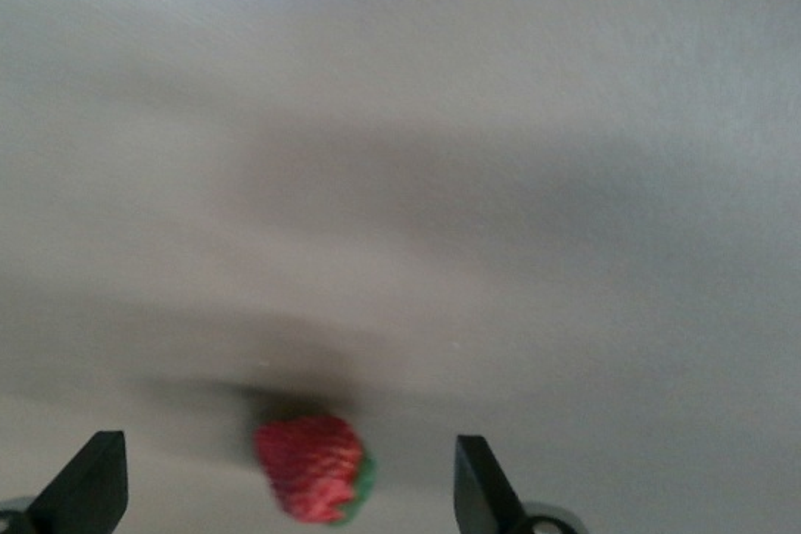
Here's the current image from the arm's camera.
What would it take, sideways and vertically, for the arm to point at the strawberry (mm)? right 6 millimeters and down 8 millimeters
